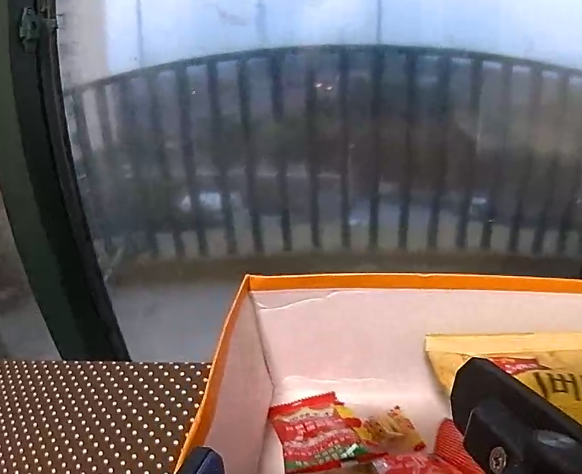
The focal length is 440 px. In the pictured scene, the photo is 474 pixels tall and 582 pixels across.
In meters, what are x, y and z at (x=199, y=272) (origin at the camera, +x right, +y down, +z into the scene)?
(-0.126, 0.044, 0.590)

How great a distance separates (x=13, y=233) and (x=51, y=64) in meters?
0.219

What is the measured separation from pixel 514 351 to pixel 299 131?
0.340 meters

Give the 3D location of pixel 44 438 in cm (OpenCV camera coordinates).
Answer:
(-23.2, 16.1, 31.8)

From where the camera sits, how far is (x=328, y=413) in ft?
0.943

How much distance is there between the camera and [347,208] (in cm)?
52.7

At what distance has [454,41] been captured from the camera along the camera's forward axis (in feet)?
1.393

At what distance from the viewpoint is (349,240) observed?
0.546 m

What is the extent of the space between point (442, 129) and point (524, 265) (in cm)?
22.2

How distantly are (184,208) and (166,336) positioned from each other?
0.712ft

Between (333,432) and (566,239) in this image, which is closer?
(333,432)

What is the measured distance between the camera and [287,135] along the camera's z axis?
19.60 inches

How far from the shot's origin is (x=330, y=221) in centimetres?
53.8

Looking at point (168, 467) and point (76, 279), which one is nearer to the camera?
point (168, 467)

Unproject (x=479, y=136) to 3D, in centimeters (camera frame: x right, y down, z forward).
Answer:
(21.2, -12.6, 46.6)

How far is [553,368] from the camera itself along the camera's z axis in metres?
0.220

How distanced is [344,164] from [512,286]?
27.4 cm

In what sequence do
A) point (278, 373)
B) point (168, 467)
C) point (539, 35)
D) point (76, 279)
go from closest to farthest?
1. point (168, 467)
2. point (278, 373)
3. point (539, 35)
4. point (76, 279)

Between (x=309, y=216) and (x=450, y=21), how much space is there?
0.943 ft

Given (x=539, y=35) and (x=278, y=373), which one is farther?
(x=539, y=35)

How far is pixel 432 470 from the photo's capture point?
0.201 meters

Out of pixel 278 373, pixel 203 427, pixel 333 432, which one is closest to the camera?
pixel 203 427

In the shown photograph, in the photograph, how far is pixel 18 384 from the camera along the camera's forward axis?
1.271 ft
